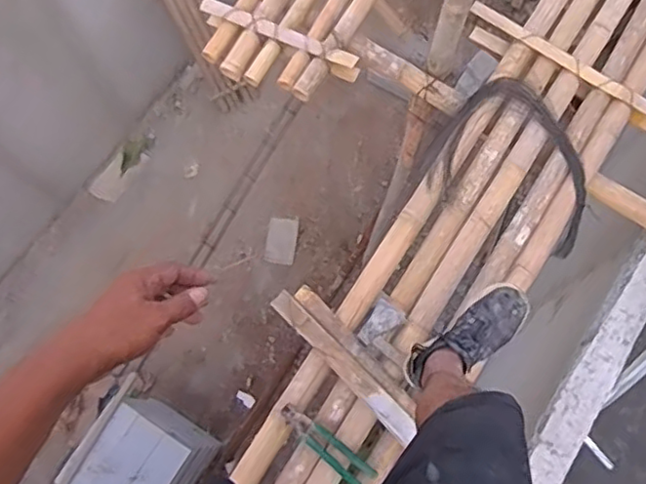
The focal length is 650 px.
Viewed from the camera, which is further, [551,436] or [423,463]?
[551,436]

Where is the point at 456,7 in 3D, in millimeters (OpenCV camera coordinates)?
(296, -521, 1434)

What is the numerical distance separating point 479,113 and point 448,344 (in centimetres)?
65.9

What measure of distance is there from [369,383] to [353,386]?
3.5cm

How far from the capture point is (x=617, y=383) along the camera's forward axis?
1.523 m

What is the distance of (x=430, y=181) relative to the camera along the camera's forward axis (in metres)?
1.552

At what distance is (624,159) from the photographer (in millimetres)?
2499

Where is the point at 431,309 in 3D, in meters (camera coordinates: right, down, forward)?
(0.253, 0.158, 1.492)

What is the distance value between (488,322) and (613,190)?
622 mm

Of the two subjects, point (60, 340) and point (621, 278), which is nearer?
point (60, 340)

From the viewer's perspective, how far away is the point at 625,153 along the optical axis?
2.529 m

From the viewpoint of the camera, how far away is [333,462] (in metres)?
1.427

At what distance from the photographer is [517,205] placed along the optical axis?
1.597 meters

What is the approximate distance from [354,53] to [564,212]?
26.05 inches

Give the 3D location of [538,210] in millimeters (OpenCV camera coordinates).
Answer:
(517, -76, 1531)

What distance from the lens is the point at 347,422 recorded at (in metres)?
1.434

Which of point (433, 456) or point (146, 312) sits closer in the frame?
point (146, 312)

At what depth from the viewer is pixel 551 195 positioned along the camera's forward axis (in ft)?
5.033

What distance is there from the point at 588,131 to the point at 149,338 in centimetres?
134.3

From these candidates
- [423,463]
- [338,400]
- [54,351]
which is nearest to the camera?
[54,351]

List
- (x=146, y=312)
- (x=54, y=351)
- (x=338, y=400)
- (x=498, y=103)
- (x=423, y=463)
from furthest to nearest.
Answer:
(x=498, y=103)
(x=338, y=400)
(x=423, y=463)
(x=146, y=312)
(x=54, y=351)

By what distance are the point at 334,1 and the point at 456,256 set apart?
2.408 feet

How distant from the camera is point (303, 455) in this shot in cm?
143.0
